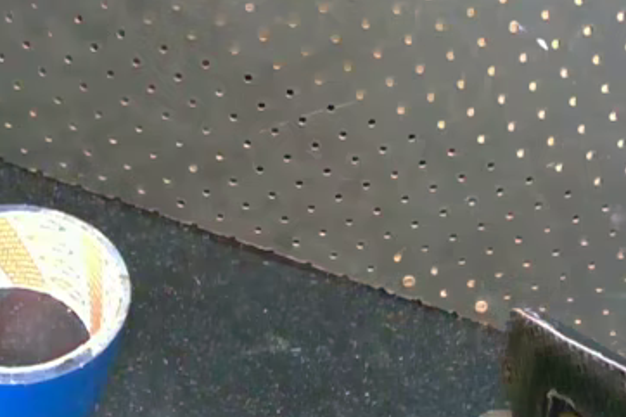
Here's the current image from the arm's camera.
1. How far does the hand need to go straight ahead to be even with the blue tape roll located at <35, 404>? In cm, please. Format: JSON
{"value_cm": 6}
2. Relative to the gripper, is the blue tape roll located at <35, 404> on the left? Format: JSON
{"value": true}
